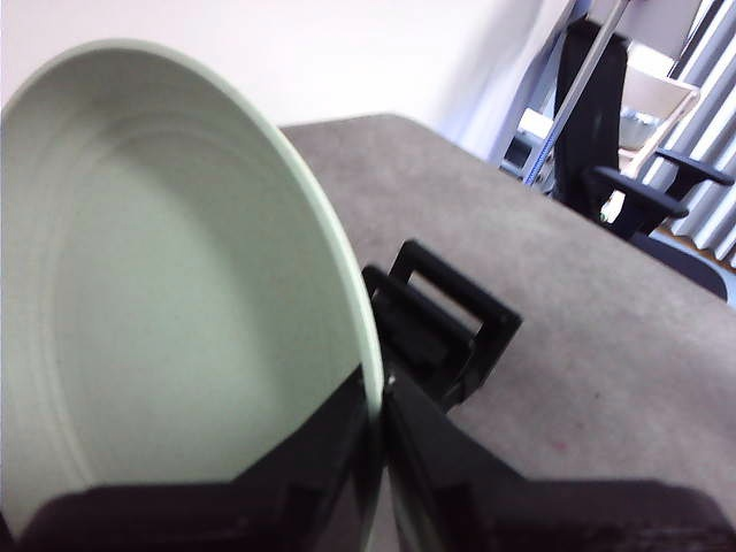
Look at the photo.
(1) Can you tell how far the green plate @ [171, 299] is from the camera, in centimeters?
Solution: It's 17.8 centimeters away.
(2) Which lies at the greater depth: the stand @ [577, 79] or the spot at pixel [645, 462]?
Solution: The stand @ [577, 79], it's more distant.
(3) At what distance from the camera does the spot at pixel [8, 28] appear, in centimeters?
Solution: About 43.4 centimeters from the camera.
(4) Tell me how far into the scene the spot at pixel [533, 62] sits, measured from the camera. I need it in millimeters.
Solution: Depth: 1354 millimeters.
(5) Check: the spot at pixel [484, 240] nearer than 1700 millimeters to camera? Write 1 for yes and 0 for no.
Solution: 1
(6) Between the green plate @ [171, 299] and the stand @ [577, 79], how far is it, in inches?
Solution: It comes to 45.2 inches.
